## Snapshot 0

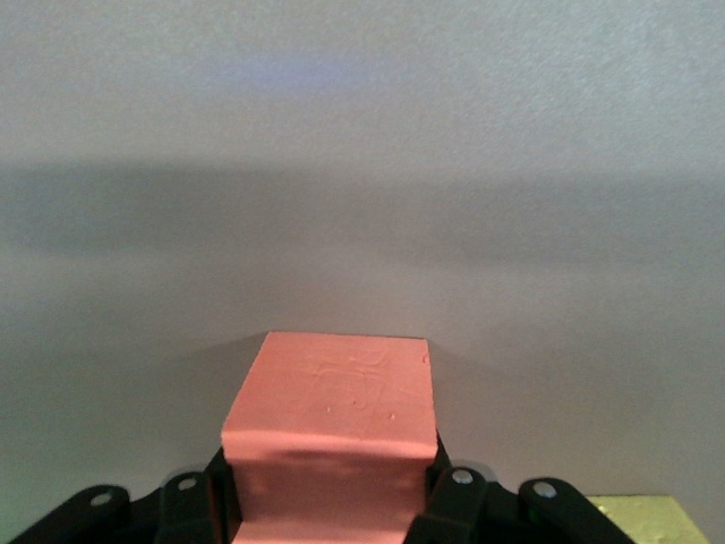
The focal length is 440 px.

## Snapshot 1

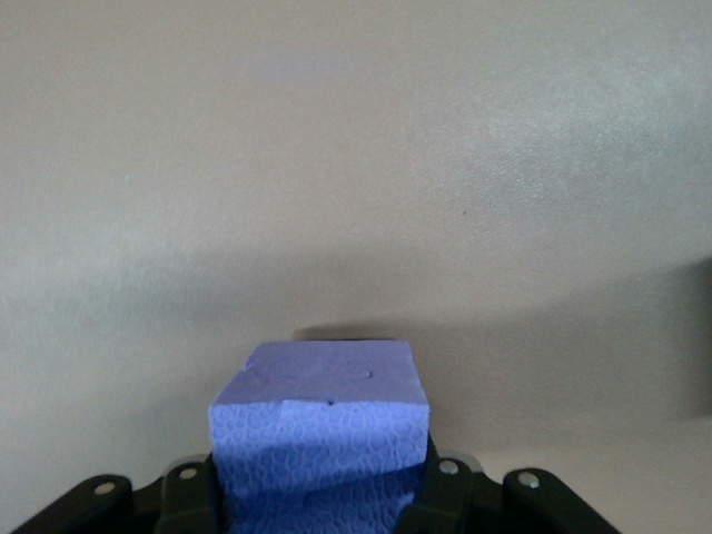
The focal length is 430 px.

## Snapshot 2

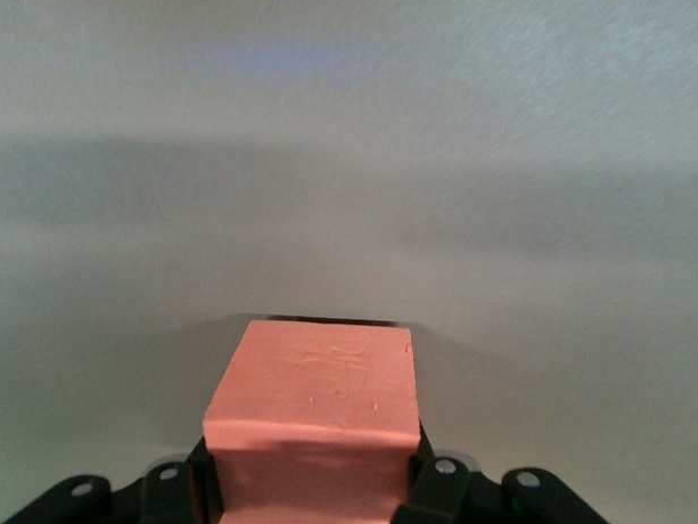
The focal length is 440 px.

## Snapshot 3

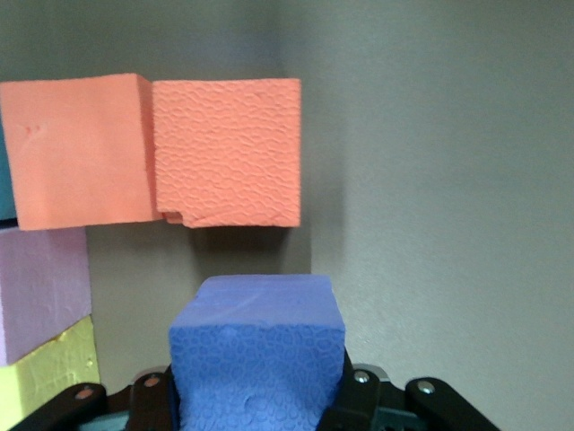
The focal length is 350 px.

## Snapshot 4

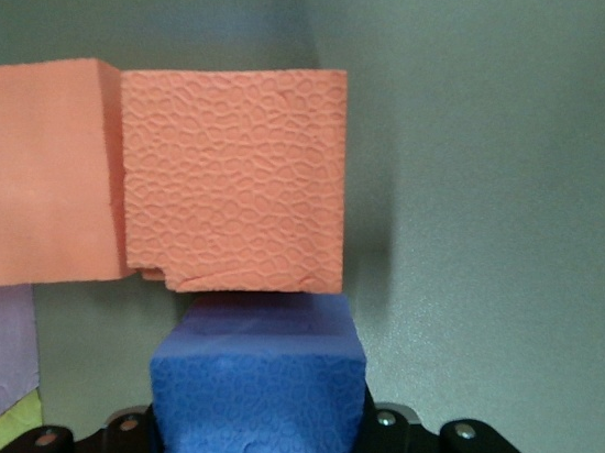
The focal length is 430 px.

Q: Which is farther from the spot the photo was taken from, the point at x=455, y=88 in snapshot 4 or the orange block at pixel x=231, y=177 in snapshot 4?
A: The point at x=455, y=88 in snapshot 4.
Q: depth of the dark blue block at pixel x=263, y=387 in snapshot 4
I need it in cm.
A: 11.0 cm.
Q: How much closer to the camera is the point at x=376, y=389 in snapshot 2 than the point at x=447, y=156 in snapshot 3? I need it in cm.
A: 6.3 cm.
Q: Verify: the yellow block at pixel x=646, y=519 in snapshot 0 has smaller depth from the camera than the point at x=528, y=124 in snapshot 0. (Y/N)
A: N.
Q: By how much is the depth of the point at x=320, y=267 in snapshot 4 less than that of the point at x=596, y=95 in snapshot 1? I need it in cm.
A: 5.2 cm.
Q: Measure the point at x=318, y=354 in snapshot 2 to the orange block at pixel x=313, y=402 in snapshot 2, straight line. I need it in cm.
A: 2.4 cm.
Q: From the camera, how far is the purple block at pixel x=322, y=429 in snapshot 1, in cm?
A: 11.5 cm.
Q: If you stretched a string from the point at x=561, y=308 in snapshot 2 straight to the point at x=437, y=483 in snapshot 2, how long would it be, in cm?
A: 10.0 cm.
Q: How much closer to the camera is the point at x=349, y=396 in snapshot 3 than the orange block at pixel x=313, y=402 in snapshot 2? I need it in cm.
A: 2.4 cm.
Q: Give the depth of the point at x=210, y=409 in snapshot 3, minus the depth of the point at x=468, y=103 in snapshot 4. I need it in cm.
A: -5.3 cm.
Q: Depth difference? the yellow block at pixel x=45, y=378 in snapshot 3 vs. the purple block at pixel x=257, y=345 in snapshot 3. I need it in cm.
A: 5.8 cm.
